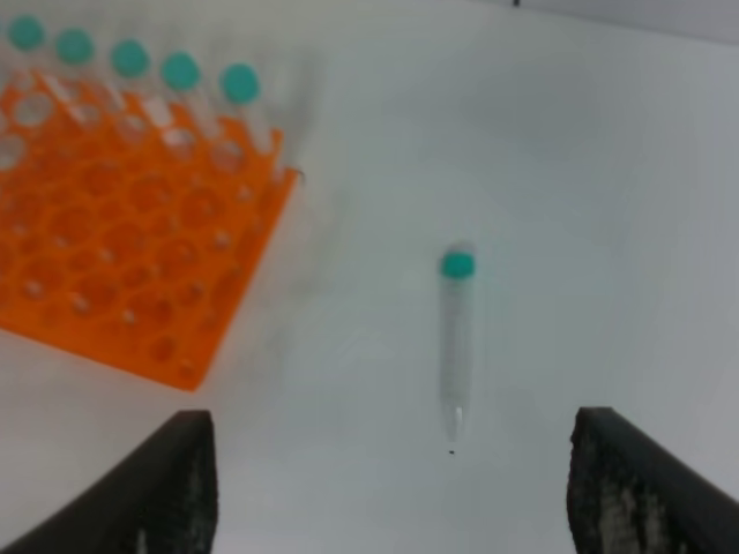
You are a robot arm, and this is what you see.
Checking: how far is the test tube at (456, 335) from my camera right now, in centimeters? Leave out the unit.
43.6
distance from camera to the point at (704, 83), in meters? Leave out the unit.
0.501
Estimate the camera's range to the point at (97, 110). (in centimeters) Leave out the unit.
45.0
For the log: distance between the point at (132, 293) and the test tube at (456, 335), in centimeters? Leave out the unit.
19.6
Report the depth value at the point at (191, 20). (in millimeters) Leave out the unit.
557
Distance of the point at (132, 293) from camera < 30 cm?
no
